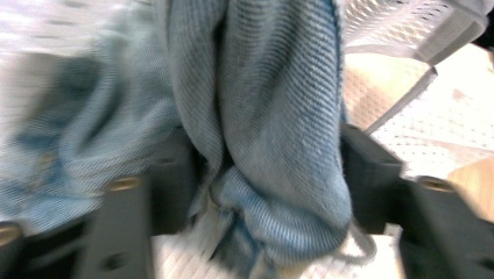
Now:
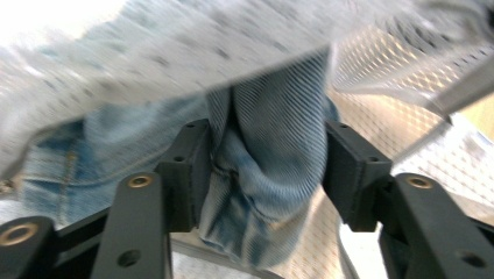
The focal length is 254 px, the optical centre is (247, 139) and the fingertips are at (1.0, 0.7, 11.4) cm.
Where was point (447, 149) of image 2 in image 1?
[432, 103]
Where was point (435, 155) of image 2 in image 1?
[418, 111]
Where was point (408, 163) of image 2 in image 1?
[391, 124]
